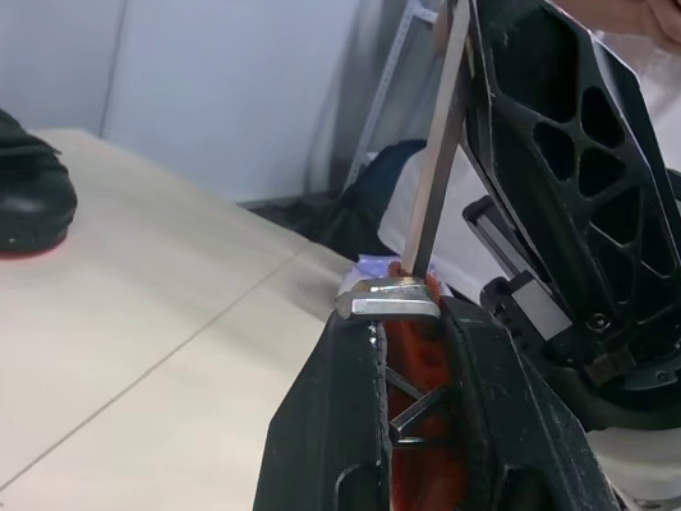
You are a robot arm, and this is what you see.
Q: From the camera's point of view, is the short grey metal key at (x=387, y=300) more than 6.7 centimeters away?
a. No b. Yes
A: b. Yes
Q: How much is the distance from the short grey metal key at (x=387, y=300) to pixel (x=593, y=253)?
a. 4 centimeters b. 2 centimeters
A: a. 4 centimeters
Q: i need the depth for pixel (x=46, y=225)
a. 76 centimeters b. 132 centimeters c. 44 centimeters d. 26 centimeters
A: c. 44 centimeters
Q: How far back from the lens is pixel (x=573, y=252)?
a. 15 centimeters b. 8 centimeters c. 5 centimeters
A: b. 8 centimeters
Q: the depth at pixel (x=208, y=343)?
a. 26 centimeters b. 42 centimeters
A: b. 42 centimeters
